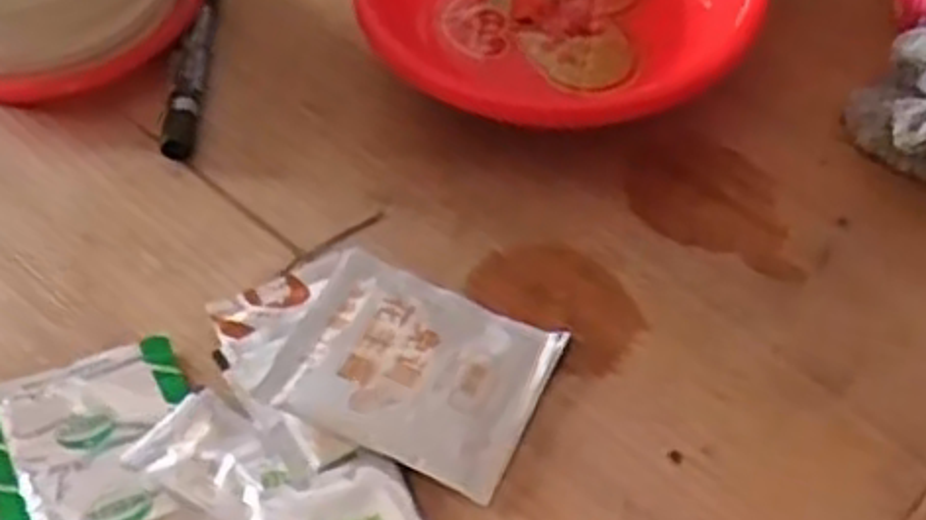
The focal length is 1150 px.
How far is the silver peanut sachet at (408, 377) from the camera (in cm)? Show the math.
Opposite edges: (300, 306), (532, 416)
Actual size ≈ 9.9 cm
Size in the image = √((532 - 300)² + (416 - 306)²) = 257 px
Depth = focal length · actual size / size in the image = 1150 · 9.9 / 257 = 44.3 cm
